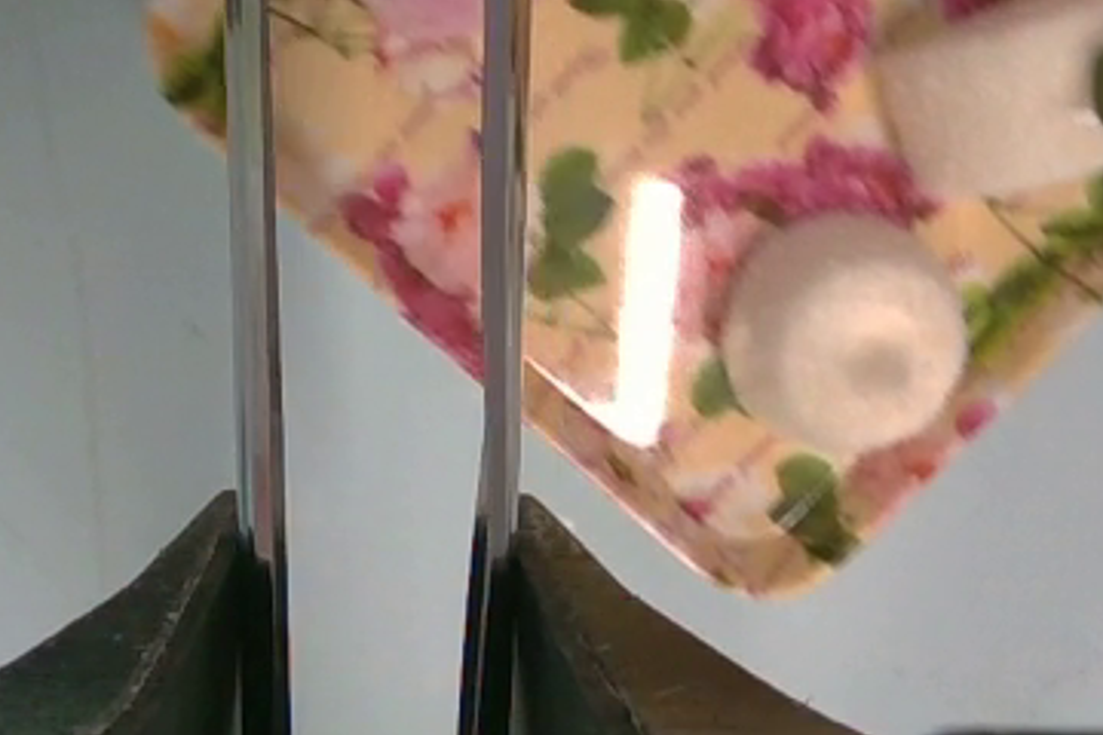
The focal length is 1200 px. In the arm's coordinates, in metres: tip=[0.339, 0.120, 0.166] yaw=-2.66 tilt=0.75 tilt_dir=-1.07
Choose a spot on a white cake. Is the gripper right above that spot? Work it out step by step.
White cake: at (847, 326)
Going straight down, the gripper lands at: (397, 371)
Error right in the picture ≈ 0.100 m
Error up in the picture ≈ 0.013 m
Picture right, in the arm's axes = (cos(yaw), sin(yaw)) = (cos(-2.66), sin(-2.66)) = (-0.886, -0.463)
Picture up, in the arm's axes = (-sin(yaw), cos(yaw)) = (0.463, -0.886)
Move = error right × picture right + error up × picture up = 0.100 × (-0.886, -0.463) + 0.013 × (0.463, -0.886) = (-0.083, -0.058) m
Target = tip + move = (0.339, 0.120) + (-0.083, -0.058) = (0.256, 0.062) m
Distance to move = √((-0.083)² + (-0.058)²) = 0.101 m
Lined up (within 0.02 m)? 0.101 ≥ 0.02, so no
